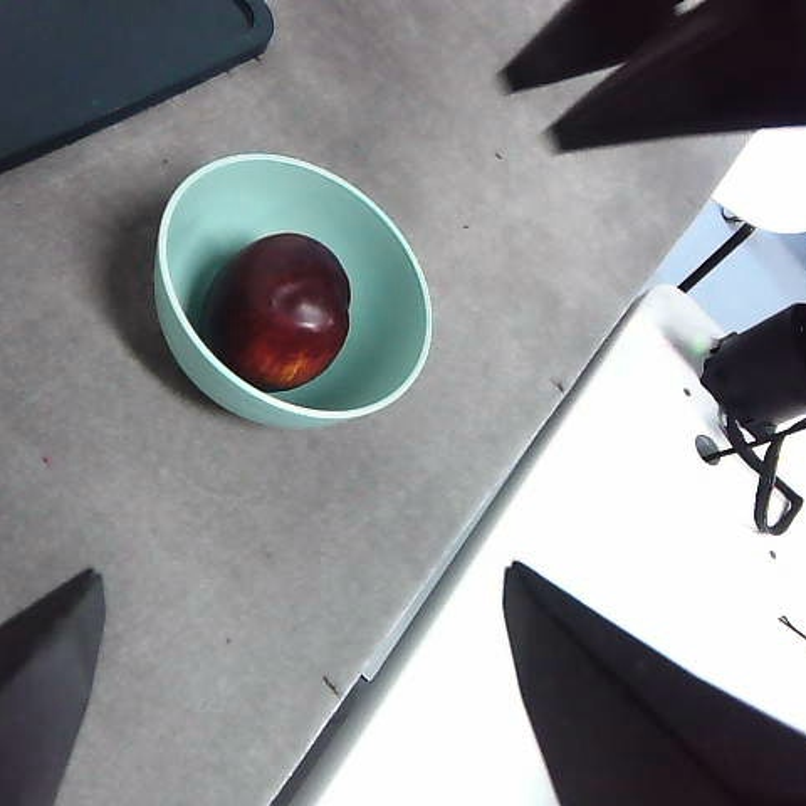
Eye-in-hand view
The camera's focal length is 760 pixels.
### Which half of the photo could you skip when looking for the brighter red round fruit at [277, 306], left or right?
right

### Assuming grippers parked at each side edge of the image and the closer one picks things up, will the right gripper pick up the brighter red round fruit at [277, 306]?
no

